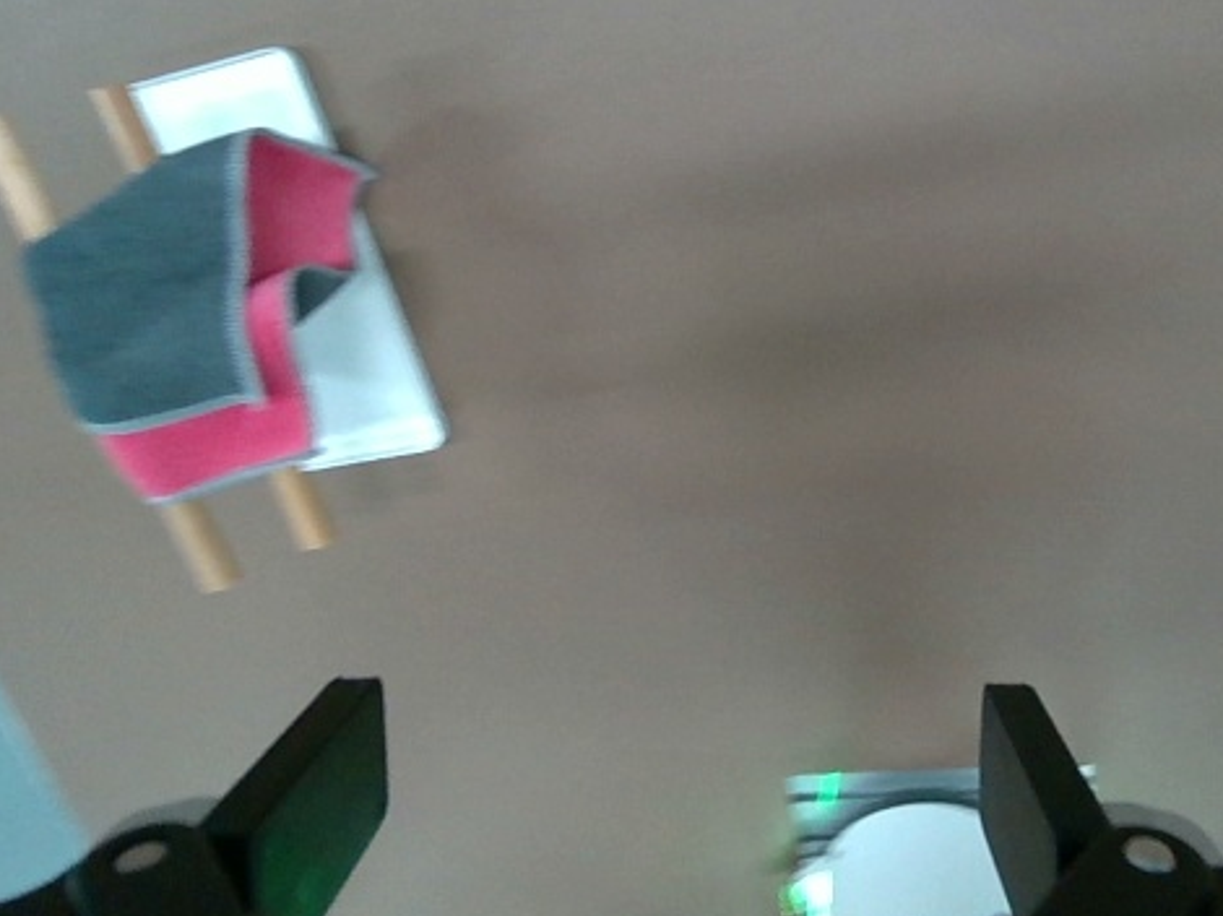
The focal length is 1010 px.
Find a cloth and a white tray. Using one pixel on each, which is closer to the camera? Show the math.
Cloth: pixel (175, 290), depth ≈ 45.5 cm
White tray: pixel (376, 407), depth ≈ 59.9 cm
Comparison: 45.5 < 59.9
Answer: cloth
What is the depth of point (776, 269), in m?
0.539
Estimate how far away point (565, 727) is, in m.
0.686
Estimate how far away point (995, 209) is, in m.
0.512
